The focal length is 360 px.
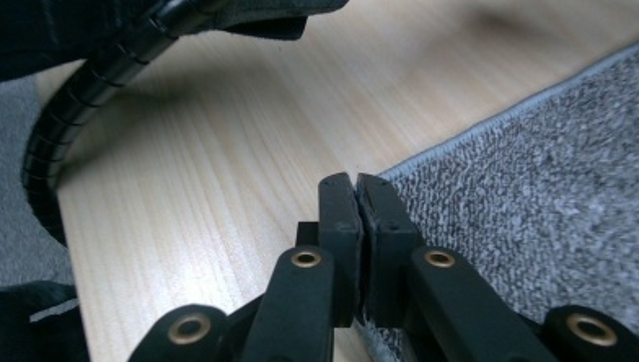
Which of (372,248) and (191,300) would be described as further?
(191,300)

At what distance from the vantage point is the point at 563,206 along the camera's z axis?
13.6 cm

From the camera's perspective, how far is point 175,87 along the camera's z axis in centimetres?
17.2

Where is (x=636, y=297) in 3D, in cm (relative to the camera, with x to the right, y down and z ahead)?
(10.8, 4.0, 11.9)

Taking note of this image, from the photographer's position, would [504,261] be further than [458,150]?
No

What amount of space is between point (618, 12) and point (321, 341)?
0.242m

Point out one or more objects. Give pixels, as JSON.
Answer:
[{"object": "black cable", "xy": [67, 119]}]

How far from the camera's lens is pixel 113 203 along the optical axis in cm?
14.3

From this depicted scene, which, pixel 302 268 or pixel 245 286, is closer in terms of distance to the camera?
pixel 302 268

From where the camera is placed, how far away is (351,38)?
0.185 metres

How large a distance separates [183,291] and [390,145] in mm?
99

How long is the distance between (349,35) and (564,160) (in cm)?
11.8

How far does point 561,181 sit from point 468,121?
4.4 centimetres

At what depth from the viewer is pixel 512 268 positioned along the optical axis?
122 millimetres

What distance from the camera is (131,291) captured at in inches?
4.95

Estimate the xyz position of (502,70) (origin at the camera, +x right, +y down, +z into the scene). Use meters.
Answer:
(0.090, -0.054, 0.171)

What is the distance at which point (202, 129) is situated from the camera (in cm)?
15.9

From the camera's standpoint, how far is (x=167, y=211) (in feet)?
0.459
